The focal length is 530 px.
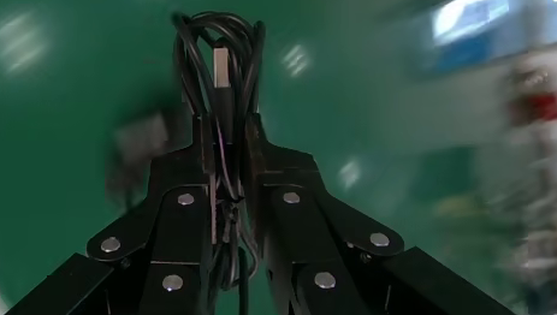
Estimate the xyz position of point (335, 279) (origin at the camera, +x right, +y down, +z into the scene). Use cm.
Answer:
(0.9, 2.0, 9.2)

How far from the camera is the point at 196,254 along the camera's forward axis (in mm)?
97

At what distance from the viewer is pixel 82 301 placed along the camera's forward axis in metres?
0.084

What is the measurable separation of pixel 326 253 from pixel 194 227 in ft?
0.087

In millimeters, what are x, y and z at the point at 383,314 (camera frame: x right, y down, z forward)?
(19, 29, 102)

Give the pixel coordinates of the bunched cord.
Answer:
(220, 55)

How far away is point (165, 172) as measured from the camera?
128 millimetres

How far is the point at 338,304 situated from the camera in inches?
3.38

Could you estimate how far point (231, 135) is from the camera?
0.153 meters

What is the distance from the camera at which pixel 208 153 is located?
5.48 inches

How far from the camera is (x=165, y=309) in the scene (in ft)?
0.272

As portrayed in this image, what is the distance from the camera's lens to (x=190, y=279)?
0.295ft
